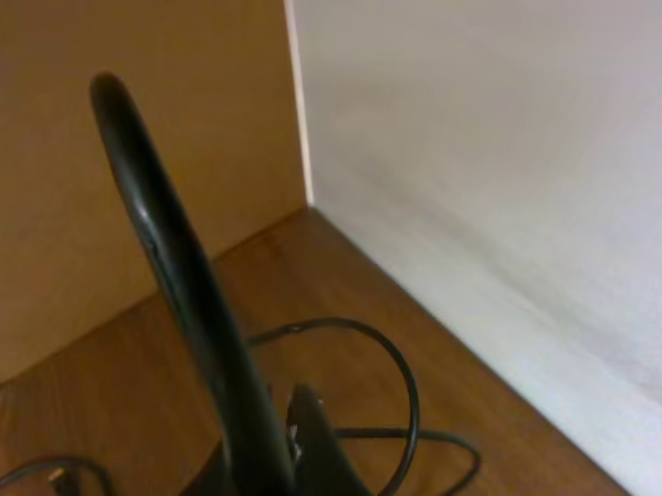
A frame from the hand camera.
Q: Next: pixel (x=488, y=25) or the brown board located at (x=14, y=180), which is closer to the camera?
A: pixel (x=488, y=25)
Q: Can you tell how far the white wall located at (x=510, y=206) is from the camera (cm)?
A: roughly 33.4 cm
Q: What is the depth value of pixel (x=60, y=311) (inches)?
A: roughly 17.8 in
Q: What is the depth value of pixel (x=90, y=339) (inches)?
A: roughly 19.3 in
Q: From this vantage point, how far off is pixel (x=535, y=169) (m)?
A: roughly 0.303 m
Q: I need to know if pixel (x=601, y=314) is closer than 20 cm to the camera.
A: no
